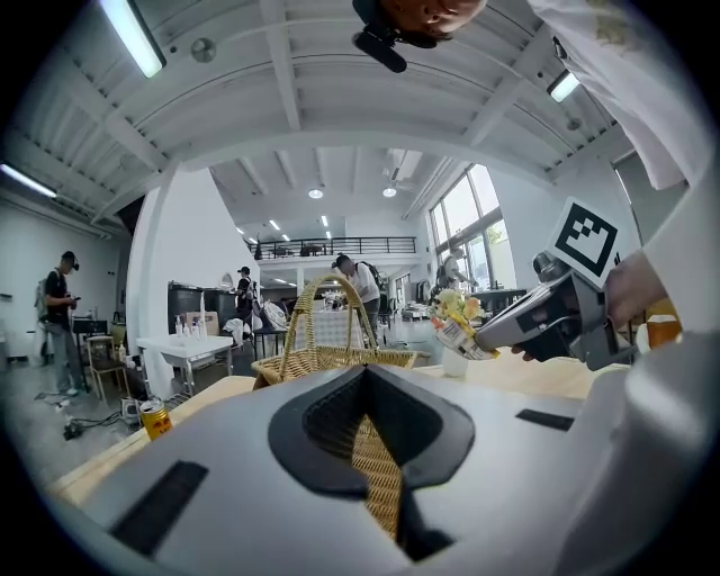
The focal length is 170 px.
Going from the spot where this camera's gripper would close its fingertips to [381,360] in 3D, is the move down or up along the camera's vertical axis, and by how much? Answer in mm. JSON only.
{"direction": "down", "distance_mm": 75}

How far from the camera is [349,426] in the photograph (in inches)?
3.20

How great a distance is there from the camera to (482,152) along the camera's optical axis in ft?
4.912

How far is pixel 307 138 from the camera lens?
1317 mm

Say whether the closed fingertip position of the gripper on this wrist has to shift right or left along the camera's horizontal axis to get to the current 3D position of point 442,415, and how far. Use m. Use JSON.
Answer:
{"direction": "right", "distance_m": 0.022}

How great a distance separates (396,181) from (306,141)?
15.606 ft

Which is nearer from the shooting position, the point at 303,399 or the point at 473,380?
the point at 303,399

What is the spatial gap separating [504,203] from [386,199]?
4245 millimetres

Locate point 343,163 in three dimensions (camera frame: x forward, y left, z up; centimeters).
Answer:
(431.7, 57.6, 354.0)

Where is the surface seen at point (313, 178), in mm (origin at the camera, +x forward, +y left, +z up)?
(4743, 1586, 3379)

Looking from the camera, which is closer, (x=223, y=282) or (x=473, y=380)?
(x=473, y=380)

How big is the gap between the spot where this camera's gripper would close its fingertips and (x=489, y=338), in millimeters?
133

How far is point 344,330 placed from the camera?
1.668 metres

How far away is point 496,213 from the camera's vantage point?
10.915 ft

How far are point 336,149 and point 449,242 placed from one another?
14.533 ft

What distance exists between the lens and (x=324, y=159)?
13.286 feet

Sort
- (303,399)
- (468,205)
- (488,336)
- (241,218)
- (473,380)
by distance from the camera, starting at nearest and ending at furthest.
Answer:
(303,399)
(488,336)
(473,380)
(468,205)
(241,218)

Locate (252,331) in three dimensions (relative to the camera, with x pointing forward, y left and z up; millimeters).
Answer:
(2093, 1556, -655)

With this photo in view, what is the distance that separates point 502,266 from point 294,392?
4.812 m

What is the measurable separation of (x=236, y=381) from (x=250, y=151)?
6.723 feet

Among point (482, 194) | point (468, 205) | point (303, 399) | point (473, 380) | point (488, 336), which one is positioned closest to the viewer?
point (303, 399)

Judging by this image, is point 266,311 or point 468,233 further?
point 468,233

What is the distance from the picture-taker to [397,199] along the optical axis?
623.0 cm

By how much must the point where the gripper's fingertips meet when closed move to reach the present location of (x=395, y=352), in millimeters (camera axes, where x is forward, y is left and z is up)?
(161, -46, -61)

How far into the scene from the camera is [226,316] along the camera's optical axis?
2237 millimetres

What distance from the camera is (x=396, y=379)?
84mm
